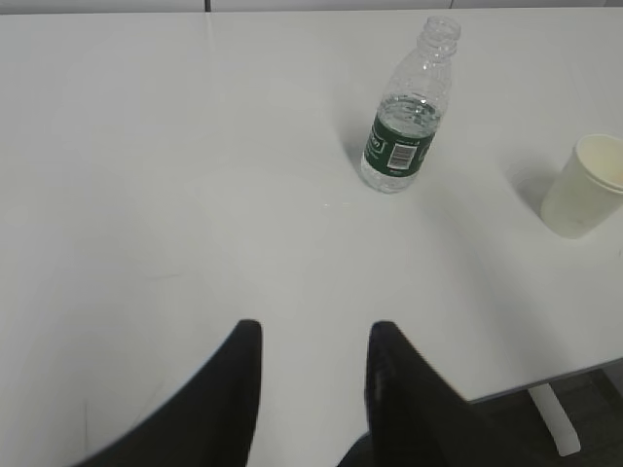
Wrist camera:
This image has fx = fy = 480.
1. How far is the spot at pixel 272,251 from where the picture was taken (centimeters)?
The spot at pixel 272,251 lies at roughly 43 centimetres from the camera.
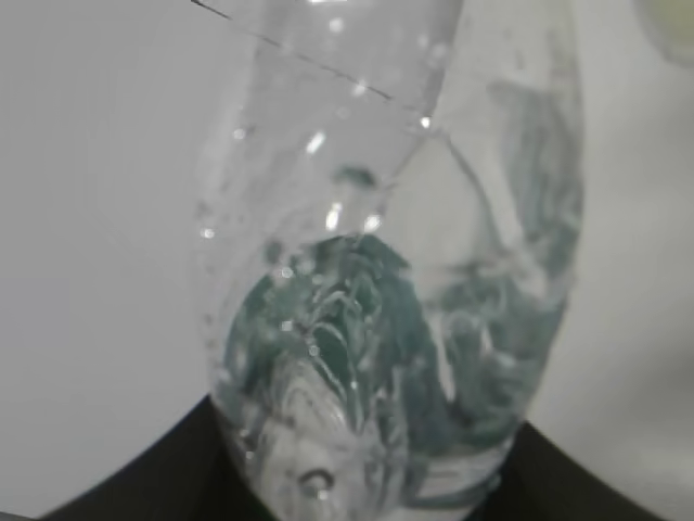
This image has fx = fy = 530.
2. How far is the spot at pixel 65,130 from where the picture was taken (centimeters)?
The spot at pixel 65,130 lies at roughly 38 centimetres from the camera.
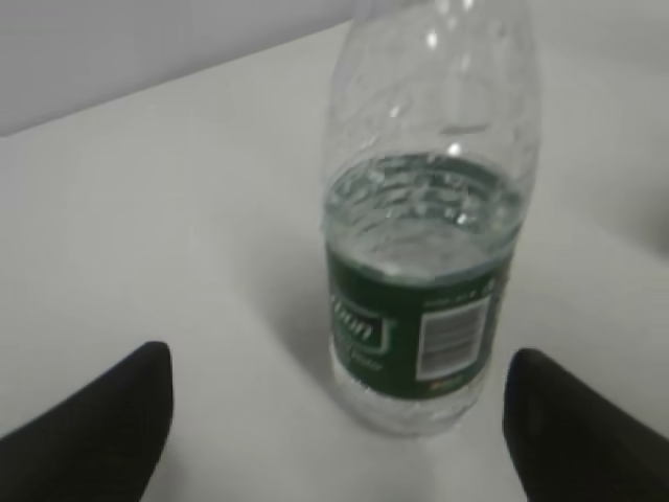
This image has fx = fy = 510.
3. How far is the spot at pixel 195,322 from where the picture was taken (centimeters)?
The spot at pixel 195,322 lies at roughly 23 centimetres from the camera.
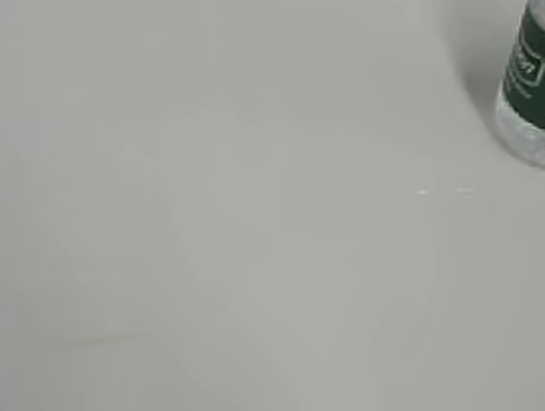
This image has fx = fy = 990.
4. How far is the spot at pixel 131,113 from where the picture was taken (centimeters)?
The spot at pixel 131,113 lies at roughly 49 centimetres from the camera.
